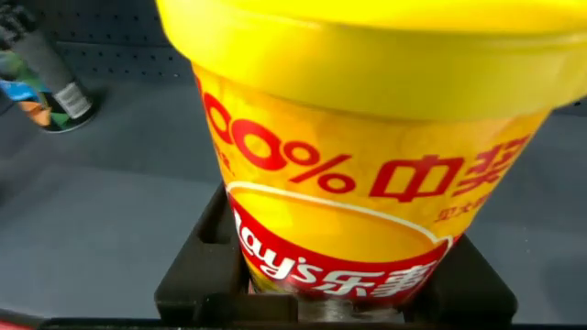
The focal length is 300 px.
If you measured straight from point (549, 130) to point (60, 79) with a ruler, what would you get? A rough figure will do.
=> Around 0.53 metres.
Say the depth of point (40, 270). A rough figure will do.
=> Around 0.24 metres.
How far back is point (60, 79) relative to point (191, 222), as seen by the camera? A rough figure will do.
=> Around 0.05 metres.
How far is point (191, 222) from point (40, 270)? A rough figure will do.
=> Around 0.12 metres.
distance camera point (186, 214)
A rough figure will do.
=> Around 0.27 metres.
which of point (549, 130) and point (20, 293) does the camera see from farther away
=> Point (549, 130).
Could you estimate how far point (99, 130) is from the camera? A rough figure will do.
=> Around 0.35 metres.
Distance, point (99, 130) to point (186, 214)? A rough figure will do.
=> Around 0.17 metres.
